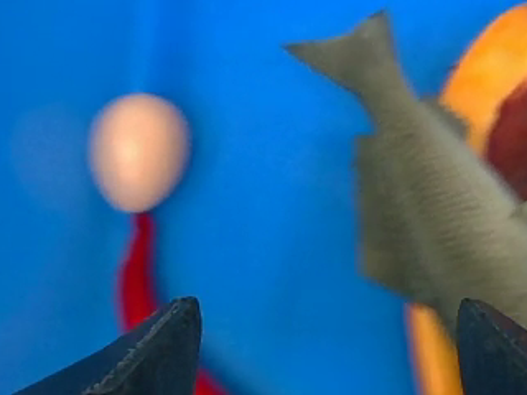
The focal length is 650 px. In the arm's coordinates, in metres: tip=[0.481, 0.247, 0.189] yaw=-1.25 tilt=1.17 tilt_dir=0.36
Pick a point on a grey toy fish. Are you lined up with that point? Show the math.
Grey toy fish: pixel (450, 236)
Spot straight below the gripper: (370, 375)
Offset right in the image ≈ 0.038 m
Offset up in the image ≈ 0.050 m
Image right, in the arm's axes = (cos(yaw), sin(yaw)) = (cos(-1.25), sin(-1.25)) = (0.315, -0.949)
Image up, in the arm's axes = (-sin(yaw), cos(yaw)) = (0.949, 0.315)
Move = offset right × image right + offset up × image up = 0.038 × (0.315, -0.949) + 0.050 × (0.949, 0.315) = (0.059, -0.020) m
New position = tip + move = (0.481, 0.247) + (0.059, -0.020) = (0.540, 0.227) m
Length of the move = √(0.059² + (-0.020)²) = 0.062 m
Lined up (within 0.02 m)? 0.062 ≥ 0.02, so no
